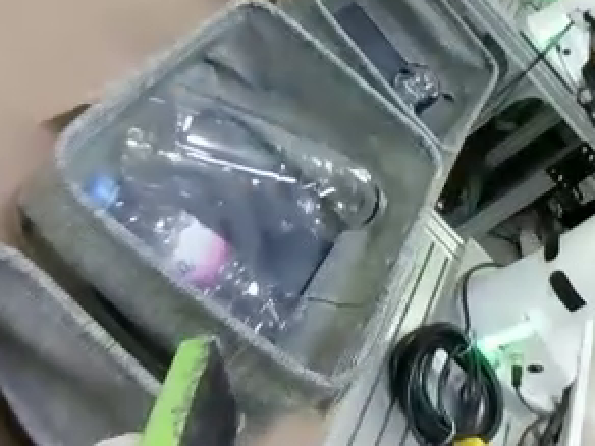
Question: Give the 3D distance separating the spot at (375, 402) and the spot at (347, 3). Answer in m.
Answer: approx. 0.477 meters

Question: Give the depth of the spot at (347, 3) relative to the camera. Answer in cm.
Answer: approx. 88.3 centimeters

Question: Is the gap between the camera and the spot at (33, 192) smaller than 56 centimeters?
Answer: yes

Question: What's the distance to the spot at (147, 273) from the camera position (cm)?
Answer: approx. 40.6 centimeters

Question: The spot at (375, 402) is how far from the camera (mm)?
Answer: approx. 800 millimeters

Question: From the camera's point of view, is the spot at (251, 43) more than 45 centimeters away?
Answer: yes

